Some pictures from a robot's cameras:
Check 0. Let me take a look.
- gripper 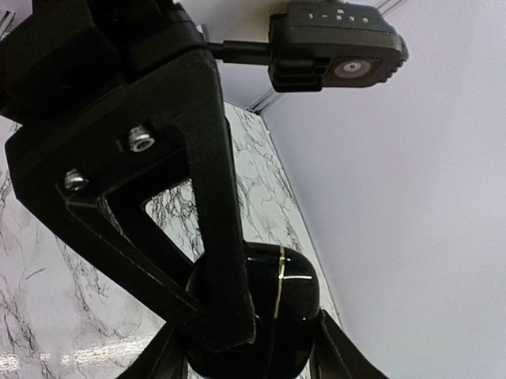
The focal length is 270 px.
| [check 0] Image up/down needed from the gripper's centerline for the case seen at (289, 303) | up |
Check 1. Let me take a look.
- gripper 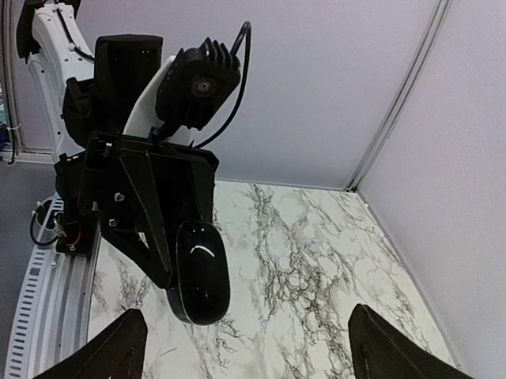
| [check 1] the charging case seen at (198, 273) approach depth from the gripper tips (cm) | 2.6 |
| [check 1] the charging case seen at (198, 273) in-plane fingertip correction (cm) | left 2.2, up 0.3 |
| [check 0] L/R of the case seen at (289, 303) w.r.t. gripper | right |
